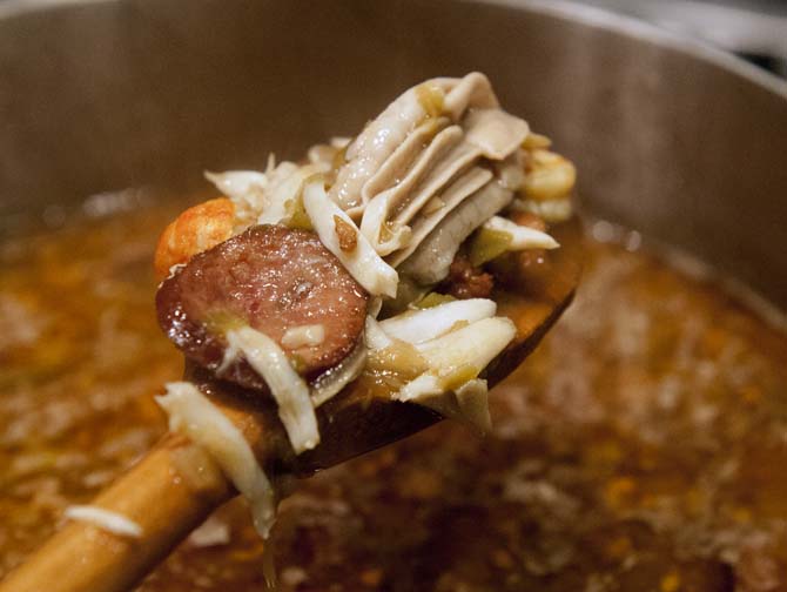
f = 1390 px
- grip width for the sliced sausage: 3.0 cm
- the orange piece of food depth value: 22.0 cm
- the sliced sausage z distance from camera: 20.2 cm
- the sliced sausage located at (262,301) distance from the orange piece of food located at (194,233): 2.4 cm
